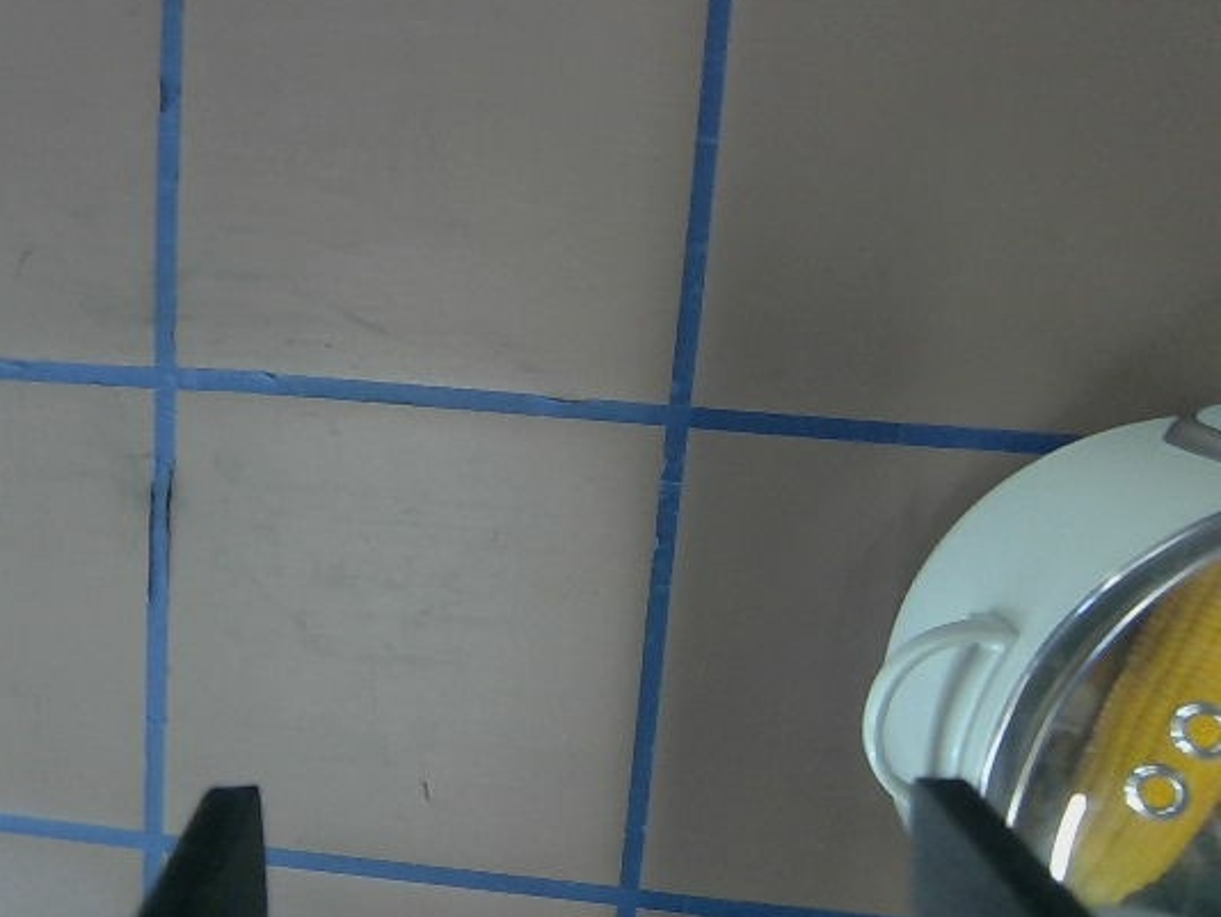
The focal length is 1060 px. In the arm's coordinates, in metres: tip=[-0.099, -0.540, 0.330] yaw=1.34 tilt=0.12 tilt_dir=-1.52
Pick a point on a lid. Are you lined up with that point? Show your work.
Lid: pixel (1107, 755)
Going straight down, the gripper lands at: (603, 453)
Error right in the picture ≈ 0.196 m
Error up in the picture ≈ -0.106 m
Picture right, in the arm's axes = (cos(yaw), sin(yaw)) = (cos(1.34), sin(1.34)) = (0.229, 0.973)
Picture up, in the arm's axes = (-sin(yaw), cos(yaw)) = (-0.973, 0.229)
Move = error right × picture right + error up × picture up = 0.196 × (0.229, 0.973) + (-0.106) × (-0.973, 0.229) = (0.148, 0.166) m
New position = tip + move = (-0.099, -0.540) + (0.148, 0.166) = (0.049, -0.374) m
Length of the move = √(0.148² + 0.166²) = 0.222 m
Lined up (within 0.02 m)? 0.222 ≥ 0.02, so no
